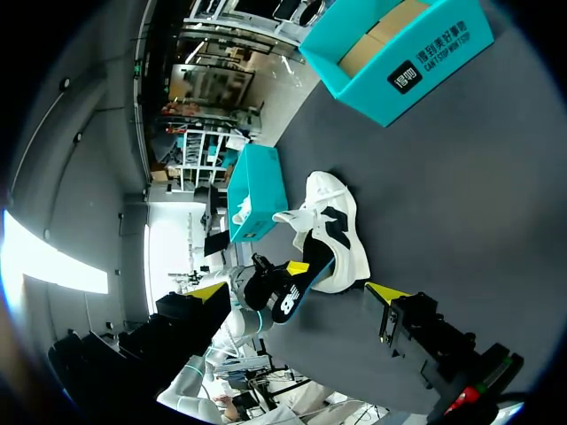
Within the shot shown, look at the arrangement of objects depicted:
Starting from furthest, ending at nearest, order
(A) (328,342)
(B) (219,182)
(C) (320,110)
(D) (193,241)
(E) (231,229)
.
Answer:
(B) (219,182)
(D) (193,241)
(E) (231,229)
(C) (320,110)
(A) (328,342)

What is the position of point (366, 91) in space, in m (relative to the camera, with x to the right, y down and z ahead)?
(0.109, -0.202, 0.232)

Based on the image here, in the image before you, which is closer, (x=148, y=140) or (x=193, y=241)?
(x=148, y=140)

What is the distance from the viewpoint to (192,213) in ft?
14.704

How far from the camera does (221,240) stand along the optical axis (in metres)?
1.559

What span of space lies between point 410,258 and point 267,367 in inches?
91.79

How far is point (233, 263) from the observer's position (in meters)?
1.508

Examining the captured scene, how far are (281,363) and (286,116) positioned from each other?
3.112 metres

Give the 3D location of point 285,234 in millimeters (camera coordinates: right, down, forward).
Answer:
(-43, 59, 675)

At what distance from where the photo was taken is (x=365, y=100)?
25.0cm

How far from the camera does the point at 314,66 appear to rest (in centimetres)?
28.9

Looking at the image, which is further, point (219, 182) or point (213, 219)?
point (219, 182)

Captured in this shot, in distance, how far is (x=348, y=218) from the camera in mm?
390

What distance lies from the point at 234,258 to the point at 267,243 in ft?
2.598

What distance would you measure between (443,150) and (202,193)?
4.900 meters

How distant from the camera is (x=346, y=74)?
0.387 metres

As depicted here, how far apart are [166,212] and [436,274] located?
550.9cm

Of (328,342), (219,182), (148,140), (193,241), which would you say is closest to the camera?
(328,342)

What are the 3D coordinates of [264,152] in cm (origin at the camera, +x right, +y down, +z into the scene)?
(-13.2, -26.1, 70.4)

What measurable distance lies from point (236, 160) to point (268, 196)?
355.4 centimetres

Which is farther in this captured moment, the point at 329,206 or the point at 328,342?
the point at 328,342

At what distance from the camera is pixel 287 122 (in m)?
2.337

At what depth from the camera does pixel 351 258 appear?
1.174 feet
